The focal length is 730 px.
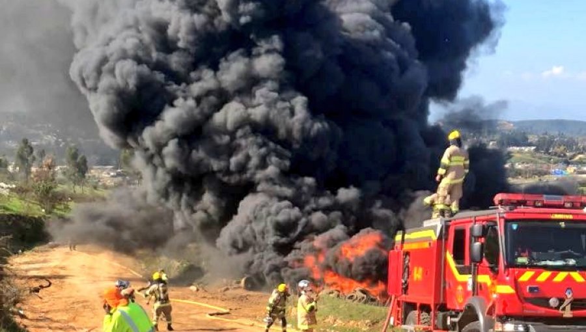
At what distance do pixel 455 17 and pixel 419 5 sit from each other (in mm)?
2720

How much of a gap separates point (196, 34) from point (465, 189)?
17091 millimetres

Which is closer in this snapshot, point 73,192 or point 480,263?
point 480,263

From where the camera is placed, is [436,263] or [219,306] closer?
[436,263]

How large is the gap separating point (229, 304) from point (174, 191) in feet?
39.0

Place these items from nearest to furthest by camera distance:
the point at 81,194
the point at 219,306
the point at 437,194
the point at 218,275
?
the point at 437,194 < the point at 219,306 < the point at 218,275 < the point at 81,194

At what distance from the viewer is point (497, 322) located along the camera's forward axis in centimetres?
1049

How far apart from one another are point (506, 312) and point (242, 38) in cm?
3004

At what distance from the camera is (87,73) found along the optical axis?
126 feet

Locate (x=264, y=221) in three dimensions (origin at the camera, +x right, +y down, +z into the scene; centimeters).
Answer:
(-133, 256, 3344)

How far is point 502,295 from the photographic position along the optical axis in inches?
413

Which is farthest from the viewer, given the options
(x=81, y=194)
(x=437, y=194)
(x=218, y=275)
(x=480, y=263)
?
(x=81, y=194)

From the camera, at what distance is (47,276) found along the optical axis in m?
33.1

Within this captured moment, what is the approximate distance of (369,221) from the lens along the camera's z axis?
36.1m

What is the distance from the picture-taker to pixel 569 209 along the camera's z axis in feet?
38.0

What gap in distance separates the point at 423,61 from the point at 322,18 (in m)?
10.6

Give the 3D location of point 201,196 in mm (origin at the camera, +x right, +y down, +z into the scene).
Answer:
(-4804, 1624, 38188)

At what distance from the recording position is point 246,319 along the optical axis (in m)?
24.5

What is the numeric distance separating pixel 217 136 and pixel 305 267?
898 cm

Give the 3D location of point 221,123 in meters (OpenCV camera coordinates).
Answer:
(-3.60, -2.15, 36.72)

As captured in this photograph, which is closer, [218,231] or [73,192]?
[218,231]

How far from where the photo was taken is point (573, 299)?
412 inches

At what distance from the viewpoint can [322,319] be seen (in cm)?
2320
